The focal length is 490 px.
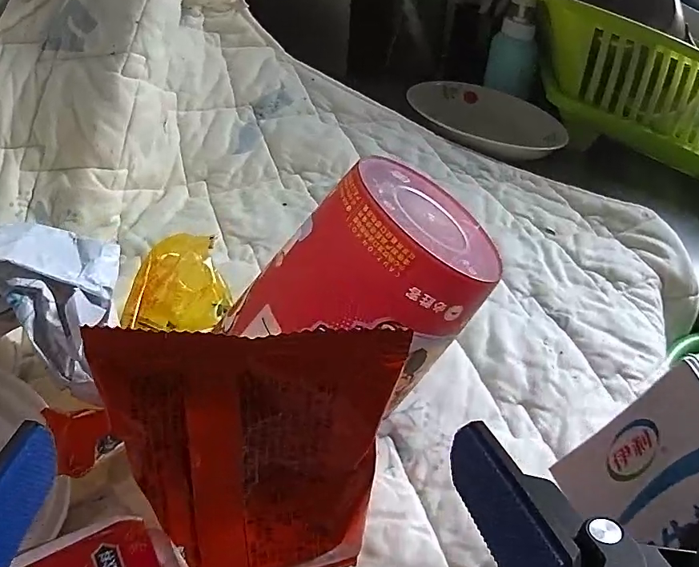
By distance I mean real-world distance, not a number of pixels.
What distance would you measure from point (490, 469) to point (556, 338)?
211 millimetres

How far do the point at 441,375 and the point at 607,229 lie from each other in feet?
0.803

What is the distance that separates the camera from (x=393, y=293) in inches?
5.17

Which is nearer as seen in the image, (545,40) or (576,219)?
(576,219)

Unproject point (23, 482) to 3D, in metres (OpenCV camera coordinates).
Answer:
(-0.064, 0.041, 0.078)

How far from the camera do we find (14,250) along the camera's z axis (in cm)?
13.6

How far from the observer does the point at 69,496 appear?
16.2cm

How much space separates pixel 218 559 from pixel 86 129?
275 millimetres

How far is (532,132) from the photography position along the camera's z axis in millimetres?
524

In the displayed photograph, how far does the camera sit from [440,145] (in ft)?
1.435

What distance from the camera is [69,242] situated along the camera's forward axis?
16.2 centimetres

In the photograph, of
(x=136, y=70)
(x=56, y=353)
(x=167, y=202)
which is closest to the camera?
(x=56, y=353)

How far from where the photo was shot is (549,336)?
0.934 ft

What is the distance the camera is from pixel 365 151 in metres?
0.412

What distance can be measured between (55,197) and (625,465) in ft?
1.120

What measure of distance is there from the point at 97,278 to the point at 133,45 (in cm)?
20.9

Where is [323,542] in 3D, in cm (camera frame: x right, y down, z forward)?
(-0.5, 8.7, 15.0)

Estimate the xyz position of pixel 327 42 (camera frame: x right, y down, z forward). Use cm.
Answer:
(-1.9, -31.8, 60.1)

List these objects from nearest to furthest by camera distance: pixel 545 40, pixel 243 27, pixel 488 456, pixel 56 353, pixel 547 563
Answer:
pixel 547 563, pixel 488 456, pixel 56 353, pixel 243 27, pixel 545 40

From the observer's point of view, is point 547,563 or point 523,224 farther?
point 523,224

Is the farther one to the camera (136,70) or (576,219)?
(576,219)

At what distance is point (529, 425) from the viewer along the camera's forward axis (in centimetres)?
23.6

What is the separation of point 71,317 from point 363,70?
0.602 m
